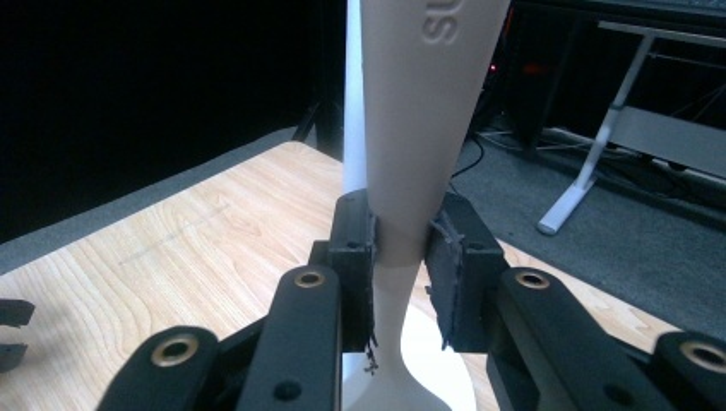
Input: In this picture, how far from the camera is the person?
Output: no person in this image
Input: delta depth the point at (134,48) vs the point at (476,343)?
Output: 42.6 inches
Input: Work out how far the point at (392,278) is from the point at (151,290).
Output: 15.6 inches
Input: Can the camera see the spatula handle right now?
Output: yes
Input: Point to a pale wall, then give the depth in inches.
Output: can't see any pale wall
